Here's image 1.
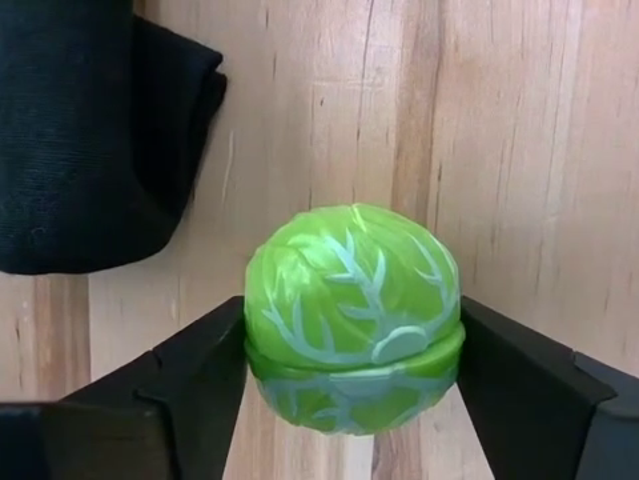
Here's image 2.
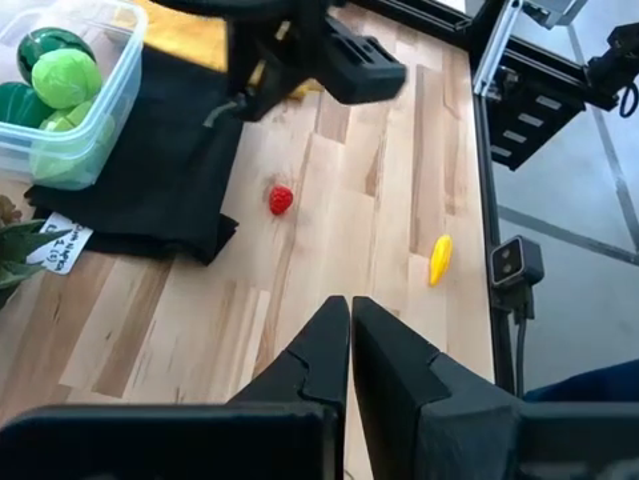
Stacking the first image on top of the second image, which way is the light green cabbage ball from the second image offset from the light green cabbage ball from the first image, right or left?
Left.

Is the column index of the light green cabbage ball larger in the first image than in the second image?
Yes.

